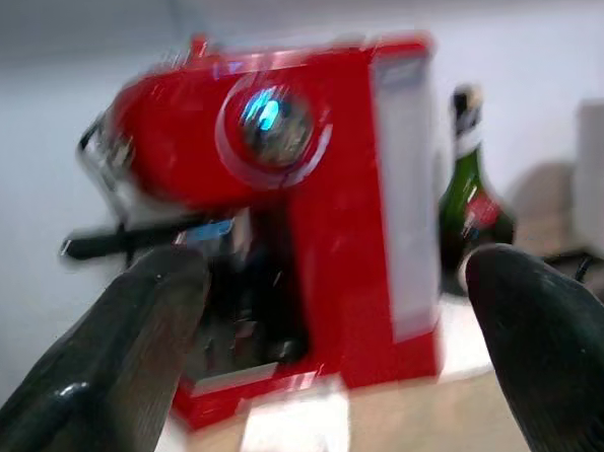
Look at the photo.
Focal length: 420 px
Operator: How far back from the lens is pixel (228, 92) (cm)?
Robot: Estimated at 26.1 centimetres.
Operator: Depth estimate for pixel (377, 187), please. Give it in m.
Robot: Around 0.293 metres.
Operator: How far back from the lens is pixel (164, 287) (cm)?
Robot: 7.2 centimetres from the camera.
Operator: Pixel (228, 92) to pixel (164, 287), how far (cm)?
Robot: Looks like 21.3 centimetres.
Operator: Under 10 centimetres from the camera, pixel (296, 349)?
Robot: No
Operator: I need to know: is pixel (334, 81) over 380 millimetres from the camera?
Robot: No
